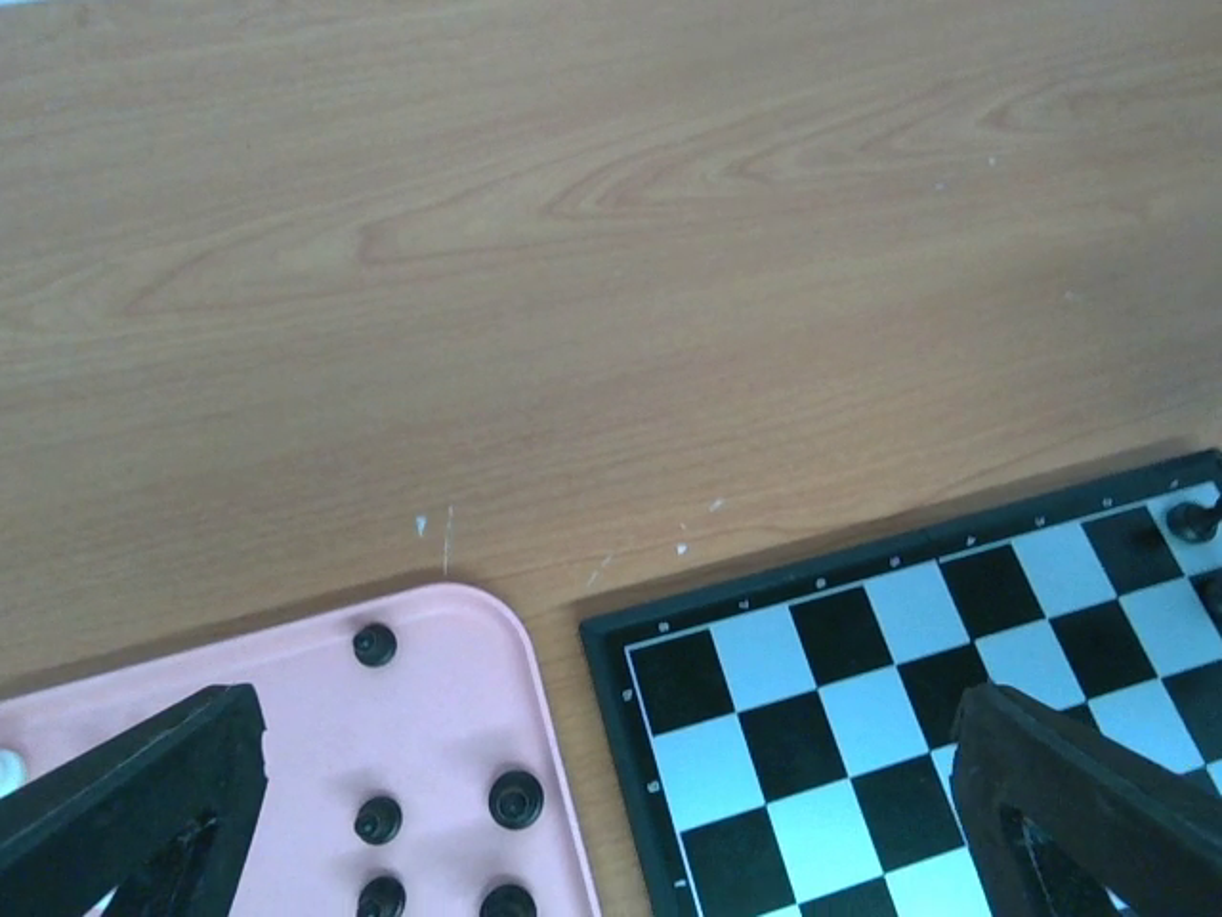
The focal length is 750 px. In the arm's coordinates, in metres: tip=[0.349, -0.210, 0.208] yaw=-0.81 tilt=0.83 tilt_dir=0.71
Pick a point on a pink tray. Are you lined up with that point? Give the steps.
Pink tray: at (422, 730)
Where the gripper would land, going straight down: (577, 756)
Gap right in the picture ≈ -0.057 m
Gap up in the picture ≈ 0.009 m
Picture right, in the arm's axes = (cos(yaw), sin(yaw)) = (cos(-0.81), sin(-0.81)) = (0.689, -0.724)
Picture up, in the arm's axes = (-sin(yaw), cos(yaw)) = (0.724, 0.689)
Move = gap right * picture right + gap up * picture up = -0.057 * (0.689, -0.724) + 0.009 * (0.724, 0.689) = (-0.033, 0.047) m
Target = tip + move = (0.349, -0.210) + (-0.033, 0.047) = (0.316, -0.163) m
Length of the move = sqrt((-0.033)^2 + 0.047^2) = 0.057 m
Lined up (within 0.02 m)? 0.057 >= 0.02, so no
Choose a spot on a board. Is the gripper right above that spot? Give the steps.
Board: at (778, 705)
Where the gripper would land, going straight down: (577, 756)
Gap right in the picture ≈ 0.072 m
Gap up in the picture ≈ 0.017 m
Picture right, in the arm's axes = (cos(yaw), sin(yaw)) = (cos(-0.81), sin(-0.81)) = (0.689, -0.724)
Picture up, in the arm's axes = (-sin(yaw), cos(yaw)) = (0.724, 0.689)
Move = gap right * picture right + gap up * picture up = 0.072 * (0.689, -0.724) + 0.017 * (0.724, 0.689) = (0.062, -0.040) m
Target = tip + move = (0.349, -0.210) + (0.062, -0.040) = (0.411, -0.250) m
Length of the move = sqrt(0.062^2 + (-0.040)^2) = 0.074 m
Lined up (within 0.02 m)? 0.074 >= 0.02, so no
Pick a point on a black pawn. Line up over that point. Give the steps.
Black pawn: at (1190, 520)
Where the gripper would land, going straight down: (577, 756)
Gap right in the picture ≈ 0.243 m
Gap up in the picture ≈ 0.089 m
Picture right, in the arm's axes = (cos(yaw), sin(yaw)) = (cos(-0.81), sin(-0.81)) = (0.689, -0.724)
Picture up, in the arm's axes = (-sin(yaw), cos(yaw)) = (0.724, 0.689)
Move = gap right * picture right + gap up * picture up = 0.243 * (0.689, -0.724) + 0.089 * (0.724, 0.689) = (0.232, -0.115) m
Target = tip + move = (0.349, -0.210) + (0.232, -0.115) = (0.581, -0.325) m
Length of the move = sqrt(0.232^2 + (-0.115)^2) = 0.259 m
Already lined up (within 0.02 m)? 0.259 >= 0.02, so no
